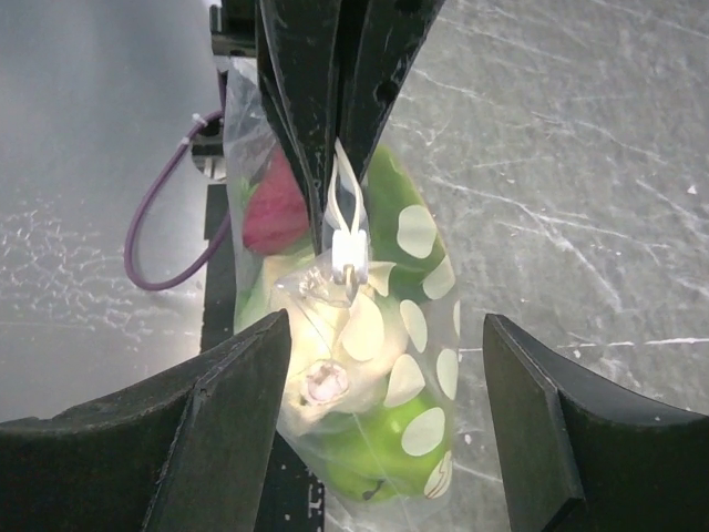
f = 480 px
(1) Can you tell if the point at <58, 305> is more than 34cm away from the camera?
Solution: Yes
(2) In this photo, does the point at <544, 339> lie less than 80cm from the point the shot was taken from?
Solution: Yes
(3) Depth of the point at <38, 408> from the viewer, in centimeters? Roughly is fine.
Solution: 47
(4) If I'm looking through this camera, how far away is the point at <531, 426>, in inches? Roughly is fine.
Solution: 4
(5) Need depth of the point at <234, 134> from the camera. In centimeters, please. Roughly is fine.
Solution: 26
